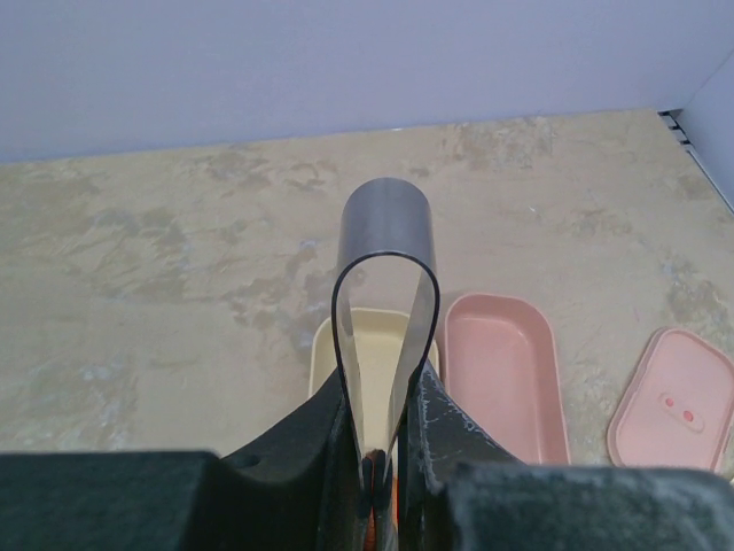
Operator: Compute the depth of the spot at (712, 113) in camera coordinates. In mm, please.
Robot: 669 mm.
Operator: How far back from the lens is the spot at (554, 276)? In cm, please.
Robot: 51.2 cm.
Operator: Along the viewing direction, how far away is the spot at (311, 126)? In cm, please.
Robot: 55.6 cm.
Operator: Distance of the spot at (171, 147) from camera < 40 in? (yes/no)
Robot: Yes.
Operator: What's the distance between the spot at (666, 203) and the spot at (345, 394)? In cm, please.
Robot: 63.1 cm.
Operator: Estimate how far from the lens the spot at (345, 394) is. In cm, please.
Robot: 10.6 cm.
